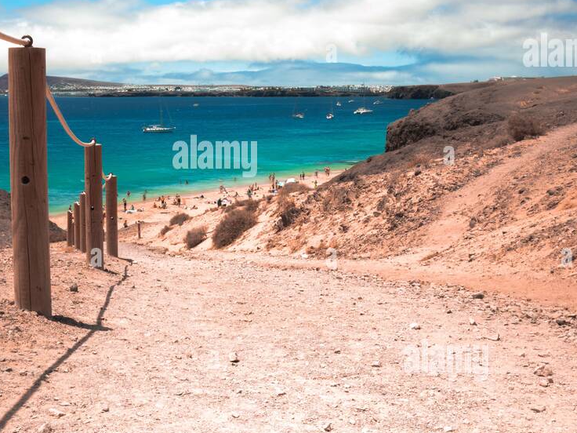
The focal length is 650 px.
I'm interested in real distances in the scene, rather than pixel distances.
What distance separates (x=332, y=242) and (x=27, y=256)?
40.9ft

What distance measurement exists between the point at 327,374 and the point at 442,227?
1082 centimetres

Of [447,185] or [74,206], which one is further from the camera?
[447,185]

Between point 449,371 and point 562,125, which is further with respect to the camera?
point 562,125

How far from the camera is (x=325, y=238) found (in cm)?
1847

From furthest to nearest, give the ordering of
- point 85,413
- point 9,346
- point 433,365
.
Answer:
1. point 433,365
2. point 9,346
3. point 85,413

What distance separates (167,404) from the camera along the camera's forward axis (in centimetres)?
460

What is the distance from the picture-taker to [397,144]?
27.6 m

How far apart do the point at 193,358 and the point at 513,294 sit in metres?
5.90

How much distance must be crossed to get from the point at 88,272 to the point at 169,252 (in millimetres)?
8916

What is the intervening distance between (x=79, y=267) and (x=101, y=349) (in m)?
4.02

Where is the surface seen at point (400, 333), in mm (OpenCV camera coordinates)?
(1232, 1299, 7428)

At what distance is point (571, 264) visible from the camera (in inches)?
438

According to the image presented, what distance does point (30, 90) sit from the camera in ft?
18.9

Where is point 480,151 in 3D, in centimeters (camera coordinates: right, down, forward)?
(585, -200, 2059)

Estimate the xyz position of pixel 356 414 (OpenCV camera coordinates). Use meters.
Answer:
(0.47, 1.41, 4.75)

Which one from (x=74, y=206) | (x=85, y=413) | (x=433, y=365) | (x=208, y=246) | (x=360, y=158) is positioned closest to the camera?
(x=85, y=413)

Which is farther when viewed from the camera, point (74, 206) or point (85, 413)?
point (74, 206)

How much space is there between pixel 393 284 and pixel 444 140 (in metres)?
13.7

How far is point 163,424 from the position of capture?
13.7ft

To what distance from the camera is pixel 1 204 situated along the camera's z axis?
19.8 meters

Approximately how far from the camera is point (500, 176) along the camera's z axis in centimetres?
1780

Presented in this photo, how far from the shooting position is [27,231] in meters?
5.85
